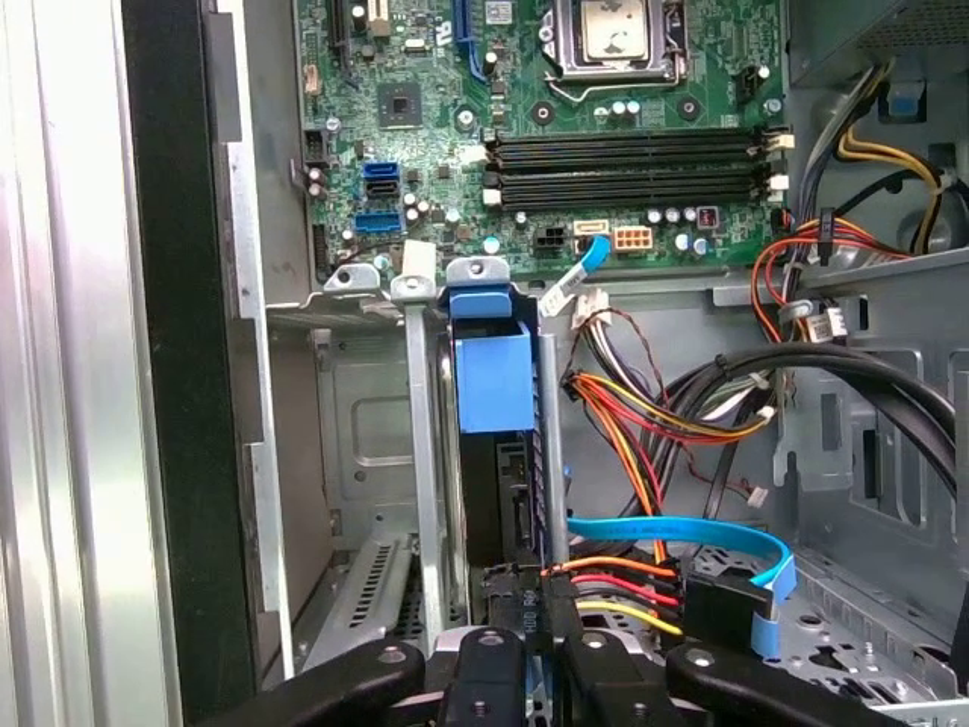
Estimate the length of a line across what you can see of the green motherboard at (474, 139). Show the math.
Actual size ≈ 23.4 cm
Opposite edges: (305, 139), (775, 139)
Size in the image = 775 - 305 = 470 px
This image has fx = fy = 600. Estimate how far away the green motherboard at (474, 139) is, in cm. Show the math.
Depth = focal length × actual size / size in the image = 600 × 23.4 / 470 = 29.9 cm
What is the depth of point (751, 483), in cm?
33.0
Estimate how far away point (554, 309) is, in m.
0.258
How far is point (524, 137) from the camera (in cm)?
29.9
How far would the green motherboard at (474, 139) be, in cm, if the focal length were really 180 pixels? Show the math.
Depth = focal length × actual size / size in the image = 180 × 23.4 / 470 = 9.0 cm
